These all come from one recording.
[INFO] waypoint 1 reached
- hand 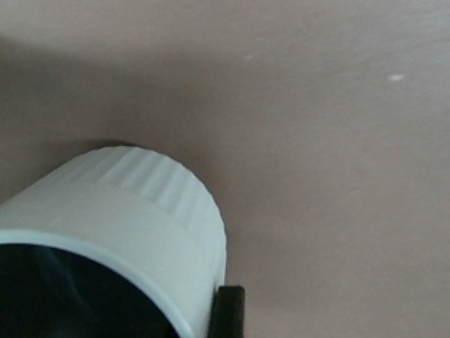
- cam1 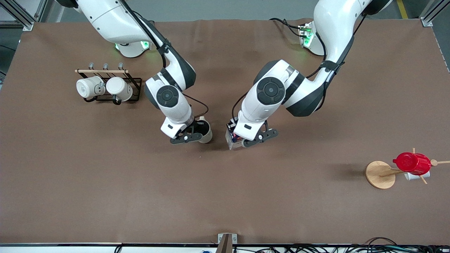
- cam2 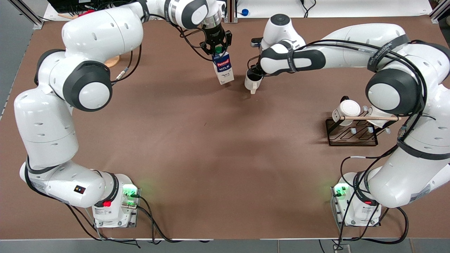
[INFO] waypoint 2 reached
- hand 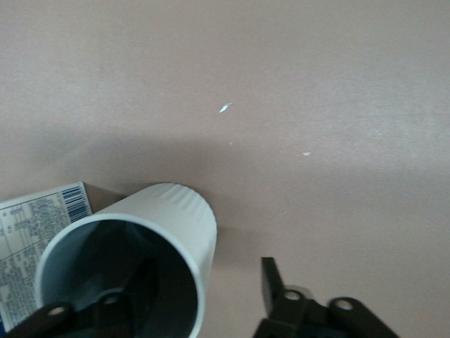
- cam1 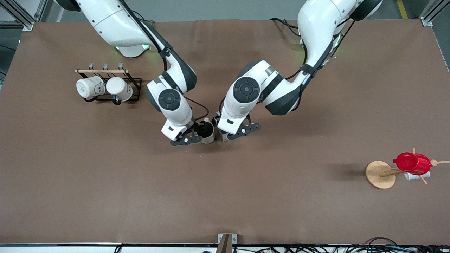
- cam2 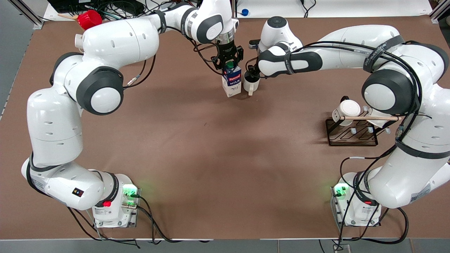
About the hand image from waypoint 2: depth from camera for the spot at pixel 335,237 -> Relative to the camera, the spot at pixel 335,237 sits at a depth of 21.4 centimetres.
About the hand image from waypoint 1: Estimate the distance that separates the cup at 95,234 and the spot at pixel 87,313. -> The vector from the cup at 95,234 to the spot at pixel 87,313 has a length of 10.1 centimetres.
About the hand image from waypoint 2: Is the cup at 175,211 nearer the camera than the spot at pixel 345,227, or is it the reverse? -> Of the cup at 175,211 and the spot at pixel 345,227, the shallower in depth is the cup at 175,211.
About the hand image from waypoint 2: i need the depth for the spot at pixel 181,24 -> The range from the camera to the spot at pixel 181,24 is 20.0 centimetres.
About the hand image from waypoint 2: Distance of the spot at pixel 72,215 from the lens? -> Along the camera's viewing axis, the spot at pixel 72,215 is 19.9 centimetres out.
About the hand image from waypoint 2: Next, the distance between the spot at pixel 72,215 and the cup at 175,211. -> Measured point to point, the spot at pixel 72,215 and the cup at 175,211 are 9.4 centimetres apart.
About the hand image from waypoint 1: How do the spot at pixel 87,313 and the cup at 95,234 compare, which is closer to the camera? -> Out of the spot at pixel 87,313 and the cup at 95,234, closest to the camera is the cup at 95,234.
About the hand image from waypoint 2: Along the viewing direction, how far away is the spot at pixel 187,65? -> The spot at pixel 187,65 appears at a camera distance of 20.4 centimetres.
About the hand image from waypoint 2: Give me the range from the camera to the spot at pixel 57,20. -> Looking through the camera, the spot at pixel 57,20 is about 20.6 centimetres away.
